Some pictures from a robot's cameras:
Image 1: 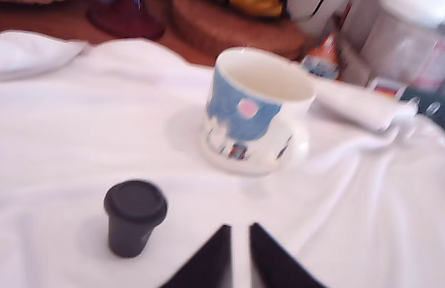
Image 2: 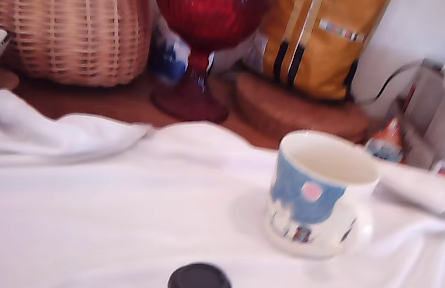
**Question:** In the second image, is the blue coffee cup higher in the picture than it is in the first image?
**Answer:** No.

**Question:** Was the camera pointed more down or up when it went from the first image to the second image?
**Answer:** Up.

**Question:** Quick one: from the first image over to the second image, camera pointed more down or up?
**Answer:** Up.

